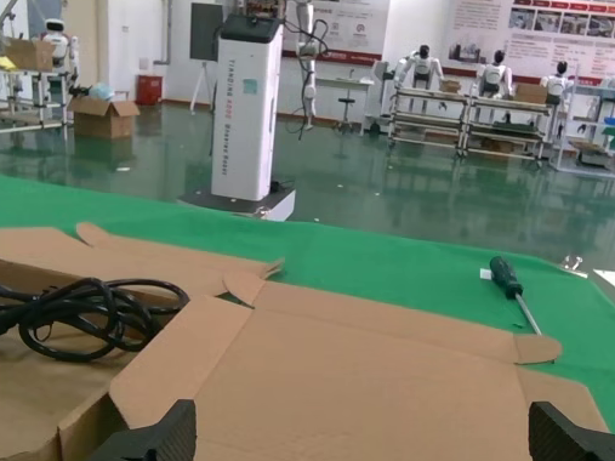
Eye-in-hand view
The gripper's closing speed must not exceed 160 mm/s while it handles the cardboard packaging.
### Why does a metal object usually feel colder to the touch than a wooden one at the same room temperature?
Metal conducts heat away from the skin more quickly than wood does.

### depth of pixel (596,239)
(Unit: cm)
354

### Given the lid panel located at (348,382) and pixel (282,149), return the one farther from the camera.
pixel (282,149)

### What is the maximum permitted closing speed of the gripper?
160 mm/s.

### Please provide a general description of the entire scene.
In the foreground, an open cardboard box with a coiled black cable inside rests on a table with a green covering, and a hand tool lies to the right. Behind the table, a tall white machine stands on a glossy green floor. Shelving, several humanoid robots and wall posters are visible in the background.

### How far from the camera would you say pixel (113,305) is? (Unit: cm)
39

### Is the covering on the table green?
Yes, it is green.

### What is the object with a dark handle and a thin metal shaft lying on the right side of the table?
A screwdriver.

